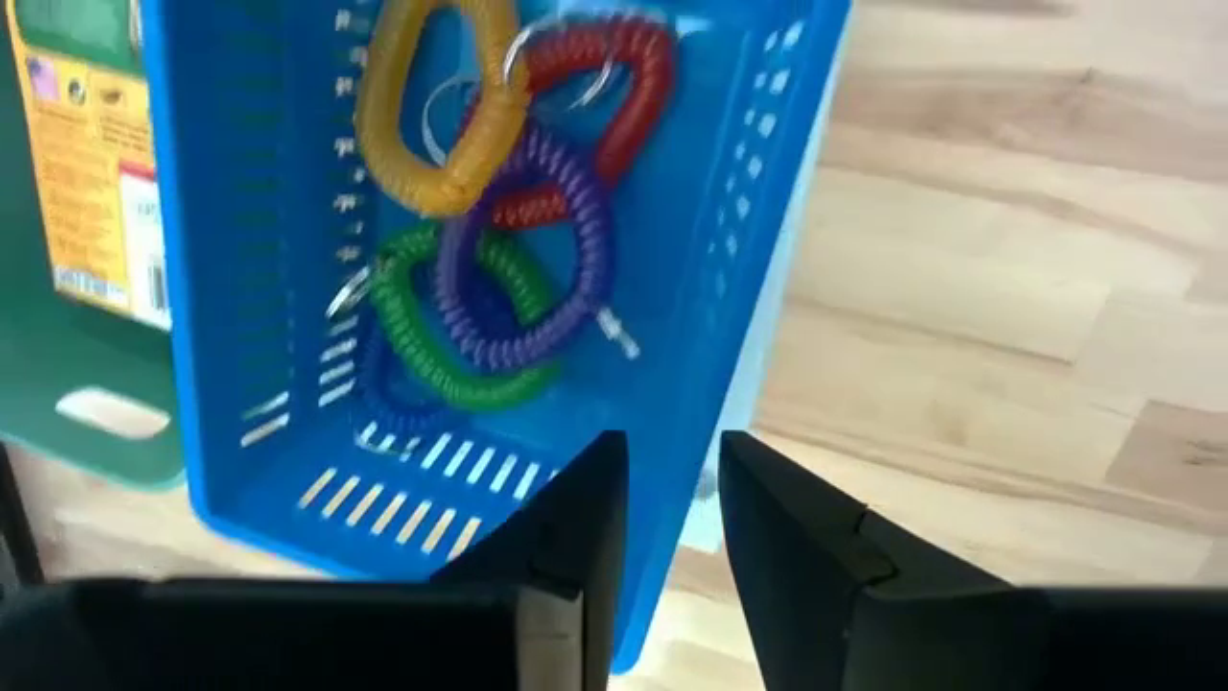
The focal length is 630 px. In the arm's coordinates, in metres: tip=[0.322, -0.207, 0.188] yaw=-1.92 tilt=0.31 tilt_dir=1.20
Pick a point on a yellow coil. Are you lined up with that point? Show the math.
Yellow coil: pixel (436, 190)
Where the gripper would land: (770, 249)
Error right in the picture ≈ -0.078 m
Error up in the picture ≈ 0.038 m
Picture right, in the arm's axes = (cos(yaw), sin(yaw)) = (cos(-1.92), sin(-1.92)) = (-0.342, -0.940)
Picture up, in the arm's axes = (-sin(yaw), cos(yaw)) = (0.940, -0.342)
Move = error right × picture right + error up × picture up = -0.078 × (-0.342, -0.940) + 0.038 × (0.940, -0.342) = (0.062, 0.060) m
New position = tip + move = (0.322, -0.207) + (0.062, 0.060) = (0.384, -0.147) m
Distance to move = √(0.062² + 0.060²) = 0.086 m
Lined up (within 0.02 m)? 0.086 ≥ 0.02, so no
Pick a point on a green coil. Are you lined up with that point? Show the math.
Green coil: pixel (471, 392)
Where the gripper would land: (770, 249)
Error right in the picture ≈ -0.073 m
Error up in the picture ≈ -0.020 m
Picture right, in the arm's axes = (cos(yaw), sin(yaw)) = (cos(-1.92), sin(-1.92)) = (-0.342, -0.940)
Picture up, in the arm's axes = (-sin(yaw), cos(yaw)) = (0.940, -0.342)
Move = error right × picture right + error up × picture up = -0.073 × (-0.342, -0.940) + (-0.020) × (0.940, -0.342) = (0.006, 0.075) m
New position = tip + move = (0.322, -0.207) + (0.006, 0.075) = (0.328, -0.132) m
Distance to move = √(0.006² + 0.075²) = 0.075 m
Lined up (within 0.02 m)? 0.075 ≥ 0.02, so no
